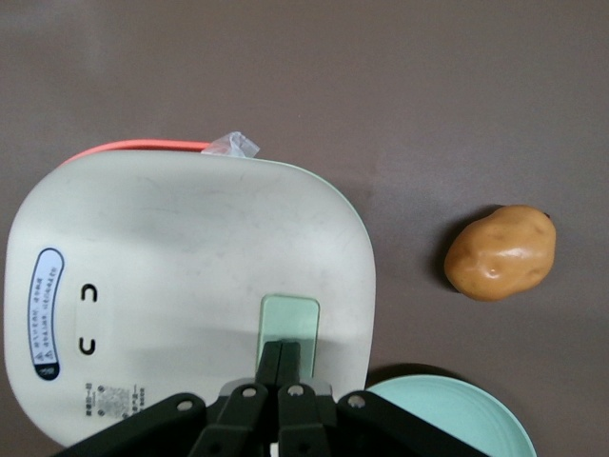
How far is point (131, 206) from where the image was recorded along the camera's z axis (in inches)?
6.50

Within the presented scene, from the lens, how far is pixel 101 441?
0.289 ft

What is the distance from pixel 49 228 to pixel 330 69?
0.260 metres

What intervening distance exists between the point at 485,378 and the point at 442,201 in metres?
0.170

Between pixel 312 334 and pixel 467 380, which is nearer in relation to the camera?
pixel 312 334

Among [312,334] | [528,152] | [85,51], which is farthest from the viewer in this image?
[85,51]

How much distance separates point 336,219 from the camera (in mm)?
164

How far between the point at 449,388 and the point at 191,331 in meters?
0.261

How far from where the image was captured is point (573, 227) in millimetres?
324

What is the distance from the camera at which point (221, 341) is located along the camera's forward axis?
163 millimetres

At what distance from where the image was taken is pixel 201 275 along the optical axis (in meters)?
0.162

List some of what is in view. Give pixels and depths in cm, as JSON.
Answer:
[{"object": "pale green plate", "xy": [447, 419], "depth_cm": 33.4}, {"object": "pale green button", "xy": [290, 317], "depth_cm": 16.0}, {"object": "orange-brown potato", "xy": [500, 251], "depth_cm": 27.7}]

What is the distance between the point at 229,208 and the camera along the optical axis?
161 mm

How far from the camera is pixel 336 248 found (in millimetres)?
161

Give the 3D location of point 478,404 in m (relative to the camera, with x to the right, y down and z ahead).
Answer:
(0.152, 0.157, 0.326)

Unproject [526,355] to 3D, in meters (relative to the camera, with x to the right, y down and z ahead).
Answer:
(0.201, 0.117, 0.335)

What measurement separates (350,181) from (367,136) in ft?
0.142

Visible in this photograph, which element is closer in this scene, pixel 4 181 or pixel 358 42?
pixel 358 42
